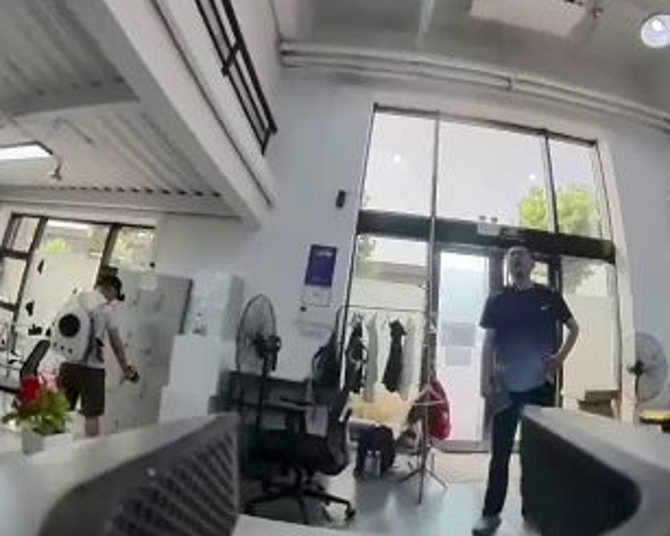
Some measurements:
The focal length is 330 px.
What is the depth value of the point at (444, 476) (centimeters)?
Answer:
About 265.0 centimeters.
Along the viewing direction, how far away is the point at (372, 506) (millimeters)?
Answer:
It's 2049 millimeters away.
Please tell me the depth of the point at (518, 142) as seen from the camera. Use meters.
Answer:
Looks like 4.323 meters.
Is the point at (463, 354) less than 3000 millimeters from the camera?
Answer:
No
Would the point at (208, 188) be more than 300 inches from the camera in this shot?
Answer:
No
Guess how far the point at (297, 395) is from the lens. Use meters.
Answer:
The depth is 3.233 meters.
